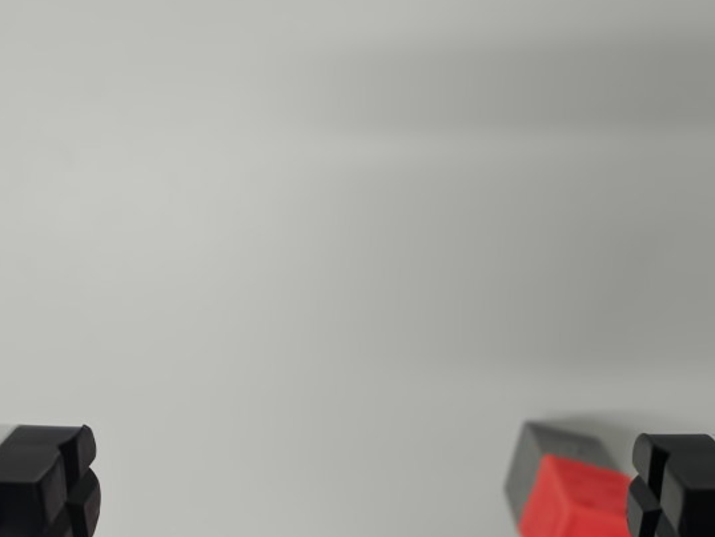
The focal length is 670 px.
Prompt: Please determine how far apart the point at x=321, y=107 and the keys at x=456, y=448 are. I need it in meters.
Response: no keys in this image

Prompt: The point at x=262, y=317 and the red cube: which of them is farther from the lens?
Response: the point at x=262, y=317

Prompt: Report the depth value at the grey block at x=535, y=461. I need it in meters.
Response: ~0.420 metres

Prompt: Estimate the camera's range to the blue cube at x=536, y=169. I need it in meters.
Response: not visible

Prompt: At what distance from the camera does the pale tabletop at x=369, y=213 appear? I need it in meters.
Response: ~0.431 metres

